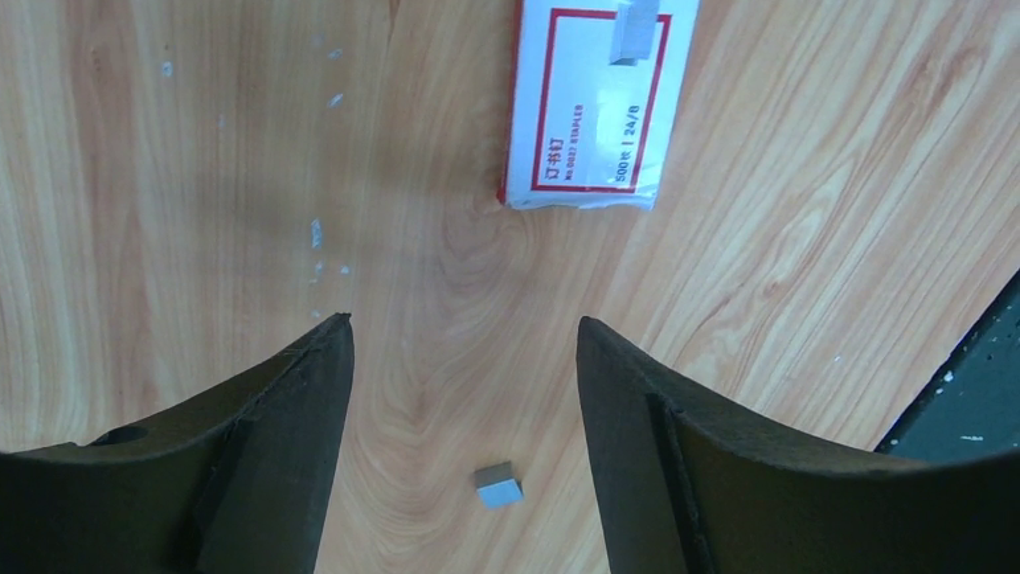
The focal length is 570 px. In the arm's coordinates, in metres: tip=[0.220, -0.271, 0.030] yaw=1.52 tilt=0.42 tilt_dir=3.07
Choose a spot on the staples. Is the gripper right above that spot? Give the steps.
Staples: at (498, 484)
Spot straight below the gripper: (463, 286)
Gap right in the image ~ 0.013 m
Gap up in the image ~ -0.078 m
Image right, in the arm's axes = (cos(yaw), sin(yaw)) = (cos(1.52), sin(1.52)) = (0.051, 0.999)
Image up, in the arm's axes = (-sin(yaw), cos(yaw)) = (-0.999, 0.051)
Move = gap right * image right + gap up * image up = 0.013 * (0.051, 0.999) + (-0.078) * (-0.999, 0.051) = (0.079, 0.009) m
New position = tip + move = (0.220, -0.271) + (0.079, 0.009) = (0.299, -0.262) m
Length of the move = sqrt(0.079**2 + 0.009**2) = 0.080 m
Lined up (within 0.02 m)? 0.080 >= 0.02, so no
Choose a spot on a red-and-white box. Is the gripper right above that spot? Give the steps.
Red-and-white box: at (599, 72)
Spot straight below the gripper: (463, 286)
Gap right in the image ~ 0.030 m
Gap up in the image ~ 0.064 m
Image right, in the arm's axes = (cos(yaw), sin(yaw)) = (cos(1.52), sin(1.52)) = (0.051, 0.999)
Image up, in the arm's axes = (-sin(yaw), cos(yaw)) = (-0.999, 0.051)
Move = gap right * image right + gap up * image up = 0.030 * (0.051, 0.999) + 0.064 * (-0.999, 0.051) = (-0.062, 0.033) m
New position = tip + move = (0.220, -0.271) + (-0.062, 0.033) = (0.158, -0.238) m
Length of the move = sqrt((-0.062)**2 + 0.033**2) = 0.070 m
Lined up (within 0.02 m)? 0.070 >= 0.02, so no
